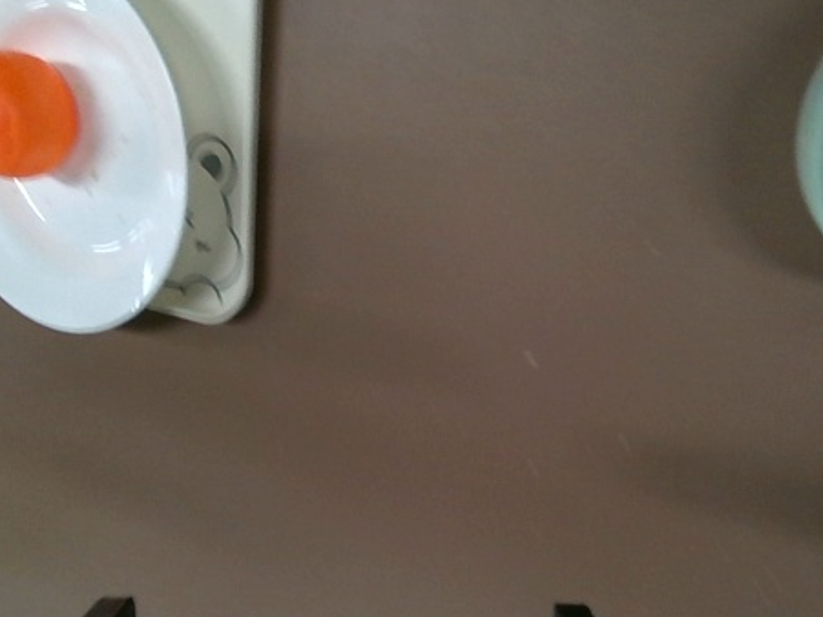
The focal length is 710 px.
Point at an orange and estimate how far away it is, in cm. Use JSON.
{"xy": [10, 104], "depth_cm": 40.6}
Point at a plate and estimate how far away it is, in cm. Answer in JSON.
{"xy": [73, 245], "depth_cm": 47.7}
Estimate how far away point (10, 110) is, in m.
0.407
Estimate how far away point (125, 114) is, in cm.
43.5
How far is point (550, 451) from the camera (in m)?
0.389
